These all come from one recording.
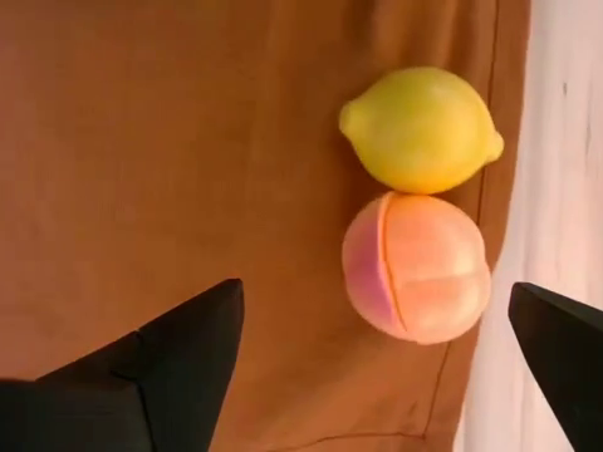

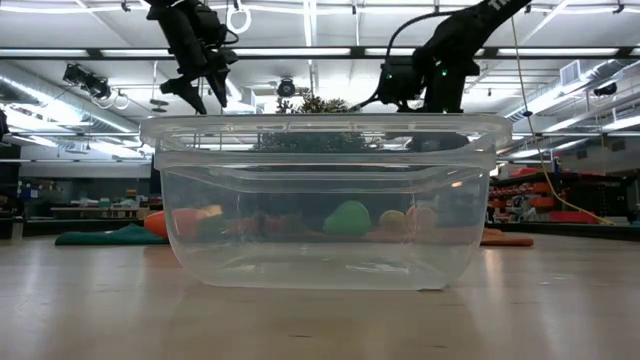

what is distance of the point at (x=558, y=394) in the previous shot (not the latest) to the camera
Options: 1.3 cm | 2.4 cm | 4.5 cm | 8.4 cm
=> 8.4 cm
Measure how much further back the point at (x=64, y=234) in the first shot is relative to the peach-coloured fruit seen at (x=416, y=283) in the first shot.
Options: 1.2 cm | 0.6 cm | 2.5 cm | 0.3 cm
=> 2.5 cm
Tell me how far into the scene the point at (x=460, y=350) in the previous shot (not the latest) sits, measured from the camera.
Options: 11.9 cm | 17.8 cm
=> 17.8 cm
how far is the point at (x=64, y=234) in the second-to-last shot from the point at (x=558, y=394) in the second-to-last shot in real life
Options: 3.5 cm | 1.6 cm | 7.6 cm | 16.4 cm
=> 16.4 cm
